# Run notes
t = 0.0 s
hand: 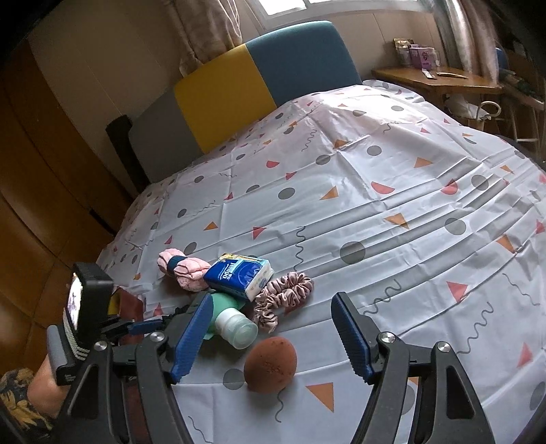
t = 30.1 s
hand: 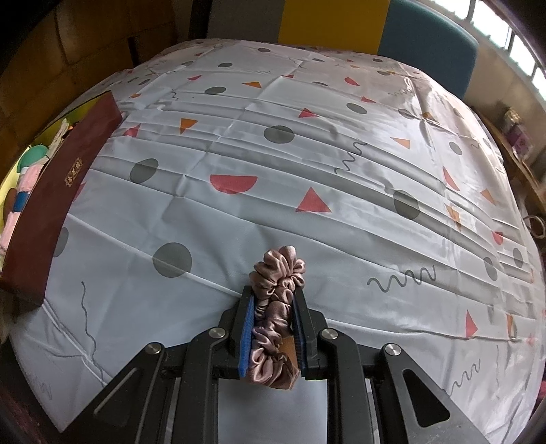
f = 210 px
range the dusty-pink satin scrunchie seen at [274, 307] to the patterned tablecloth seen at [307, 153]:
14.0 centimetres
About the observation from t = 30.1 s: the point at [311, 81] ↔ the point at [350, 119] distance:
13.2 centimetres
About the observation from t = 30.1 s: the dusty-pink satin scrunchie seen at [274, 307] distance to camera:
10.1 centimetres
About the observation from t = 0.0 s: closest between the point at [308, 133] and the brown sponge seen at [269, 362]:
The brown sponge seen at [269, 362]
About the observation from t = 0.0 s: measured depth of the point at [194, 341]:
8.1 centimetres
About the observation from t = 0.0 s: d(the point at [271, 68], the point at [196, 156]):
50.8 centimetres
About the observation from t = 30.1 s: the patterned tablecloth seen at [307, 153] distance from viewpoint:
17.9 centimetres
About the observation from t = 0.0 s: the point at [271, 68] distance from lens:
61.5 centimetres
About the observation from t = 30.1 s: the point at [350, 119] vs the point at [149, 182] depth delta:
6.0 centimetres
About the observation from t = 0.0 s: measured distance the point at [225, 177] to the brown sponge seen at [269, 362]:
46.9 centimetres
